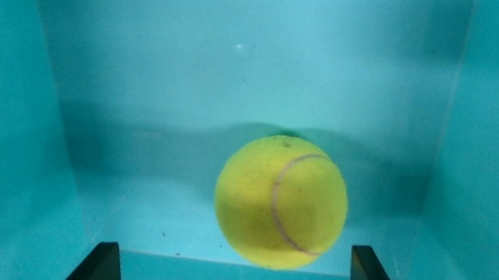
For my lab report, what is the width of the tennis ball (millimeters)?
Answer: For the tennis ball, the width is 60 millimeters.
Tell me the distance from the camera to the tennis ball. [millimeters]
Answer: From the viewpoint of this photo, the tennis ball is 167 millimeters away.
